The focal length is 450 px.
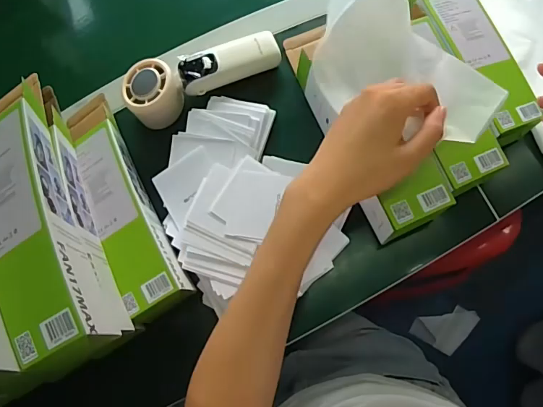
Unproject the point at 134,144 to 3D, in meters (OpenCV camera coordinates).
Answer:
(-0.148, -0.058, 0.453)

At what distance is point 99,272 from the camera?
334 mm

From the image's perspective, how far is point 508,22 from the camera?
0.443m

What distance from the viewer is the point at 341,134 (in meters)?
0.318

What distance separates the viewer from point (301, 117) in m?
0.454

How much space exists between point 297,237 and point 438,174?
0.463ft

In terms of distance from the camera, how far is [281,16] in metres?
0.477

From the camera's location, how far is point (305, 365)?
0.525 metres

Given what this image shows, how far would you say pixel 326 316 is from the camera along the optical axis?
1.401 ft

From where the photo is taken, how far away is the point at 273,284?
0.326 m

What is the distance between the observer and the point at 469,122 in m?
0.345

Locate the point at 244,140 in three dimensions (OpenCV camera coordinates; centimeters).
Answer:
(-2.7, -5.9, 42.7)

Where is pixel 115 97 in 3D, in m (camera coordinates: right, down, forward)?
(-0.181, -0.109, 0.467)
